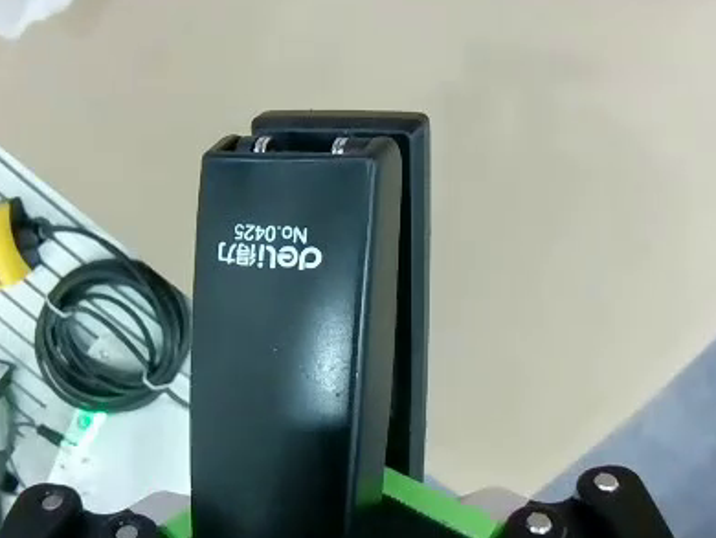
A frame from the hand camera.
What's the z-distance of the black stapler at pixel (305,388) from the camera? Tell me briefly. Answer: Looks like 9 centimeters.
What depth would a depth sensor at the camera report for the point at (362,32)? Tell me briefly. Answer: Depth: 38 centimeters.
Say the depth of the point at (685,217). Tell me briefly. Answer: Its depth is about 42 centimeters.
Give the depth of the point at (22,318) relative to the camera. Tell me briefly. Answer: Depth: 62 centimeters.
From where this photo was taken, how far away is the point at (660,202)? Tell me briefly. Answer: The depth is 42 centimeters.
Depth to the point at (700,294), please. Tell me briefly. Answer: 45 centimeters, roughly.
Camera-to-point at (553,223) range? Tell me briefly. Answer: The point at (553,223) sits about 43 centimeters away.
